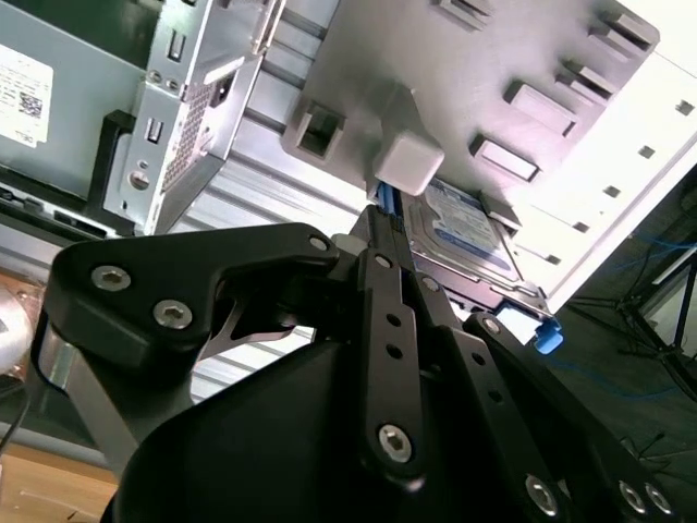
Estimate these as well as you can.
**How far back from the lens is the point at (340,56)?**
About 32 cm

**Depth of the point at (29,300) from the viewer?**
About 45 cm

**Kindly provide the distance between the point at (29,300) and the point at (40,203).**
About 31 cm

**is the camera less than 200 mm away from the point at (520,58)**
Nope

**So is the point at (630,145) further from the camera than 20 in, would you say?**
Nope

